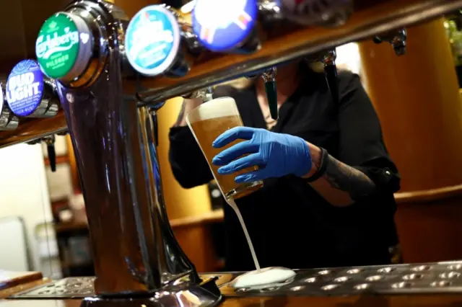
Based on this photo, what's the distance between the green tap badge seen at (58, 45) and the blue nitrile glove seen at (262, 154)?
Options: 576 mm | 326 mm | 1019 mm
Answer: 326 mm
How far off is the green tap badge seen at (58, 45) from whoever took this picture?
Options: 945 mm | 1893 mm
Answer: 945 mm
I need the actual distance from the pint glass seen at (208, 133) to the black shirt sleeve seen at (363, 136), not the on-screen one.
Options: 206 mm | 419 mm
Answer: 419 mm
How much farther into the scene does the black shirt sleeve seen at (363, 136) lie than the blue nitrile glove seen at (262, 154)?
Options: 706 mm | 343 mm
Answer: 343 mm
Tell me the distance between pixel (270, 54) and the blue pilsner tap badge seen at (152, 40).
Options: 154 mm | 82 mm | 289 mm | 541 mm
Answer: 154 mm
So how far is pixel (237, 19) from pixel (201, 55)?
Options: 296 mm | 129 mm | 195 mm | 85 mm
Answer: 85 mm
